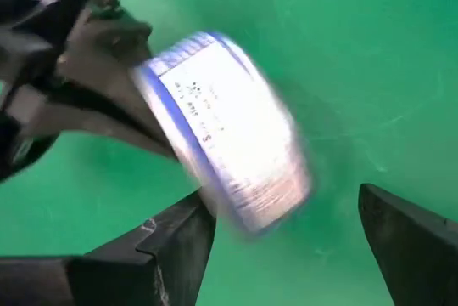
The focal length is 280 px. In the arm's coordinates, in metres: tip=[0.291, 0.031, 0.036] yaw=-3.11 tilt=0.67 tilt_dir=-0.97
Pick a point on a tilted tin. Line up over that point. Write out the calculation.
Tilted tin: at (227, 127)
Where the gripper would land: (295, 198)
Offset right in the picture ≈ -0.015 m
Offset up in the picture ≈ 0.023 m
Picture right, in the arm's axes = (cos(yaw), sin(yaw)) = (cos(-3.11), sin(-3.11)) = (-1.000, -0.032)
Picture up, in the arm's axes = (-sin(yaw), cos(yaw)) = (0.032, -1.000)
Move = offset right · picture right + offset up · picture up = -0.015 · (-1.000, -0.032) + 0.023 · (0.032, -1.000) = (0.016, -0.023) m
New position = tip + move = (0.291, 0.031) + (0.016, -0.023) = (0.307, 0.008) m
Length of the move = √(0.016² + (-0.023)²) = 0.028 m
Lined up to begin with (within 0.02 m)? 0.028 ≥ 0.02, so no
